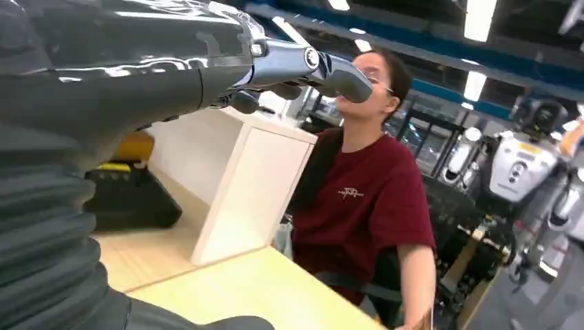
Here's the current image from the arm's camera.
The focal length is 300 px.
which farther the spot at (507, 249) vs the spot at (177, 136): spot at (507, 249)
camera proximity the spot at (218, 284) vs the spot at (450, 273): spot at (218, 284)
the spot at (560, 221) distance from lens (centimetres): 152
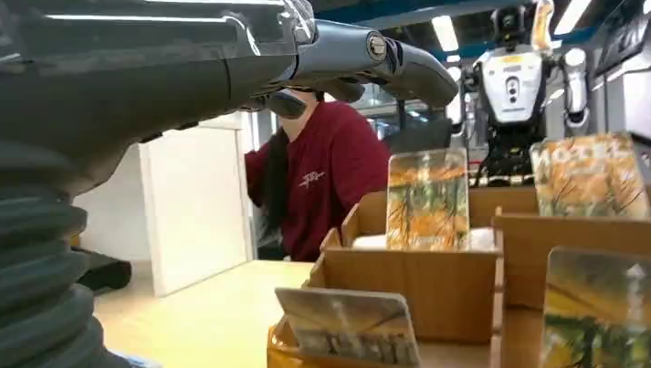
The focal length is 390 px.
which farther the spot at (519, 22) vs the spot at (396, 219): spot at (519, 22)
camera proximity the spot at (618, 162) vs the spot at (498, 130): spot at (618, 162)
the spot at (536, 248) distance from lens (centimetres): 19
